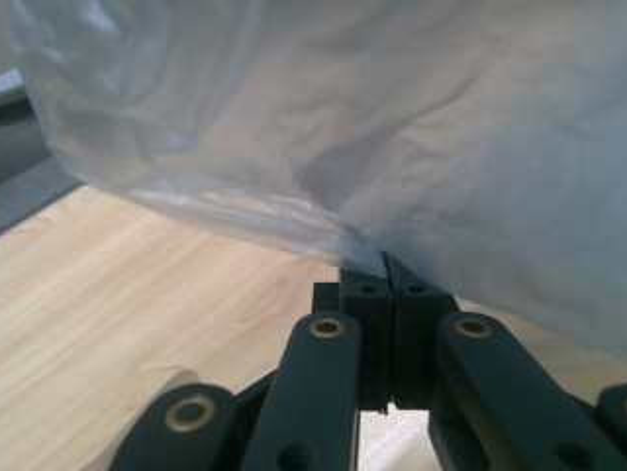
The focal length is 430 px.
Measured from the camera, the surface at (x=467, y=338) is 6.8 centimeters away.
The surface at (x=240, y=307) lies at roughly 24.2 centimeters from the camera.
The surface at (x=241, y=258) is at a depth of 26.4 centimeters.
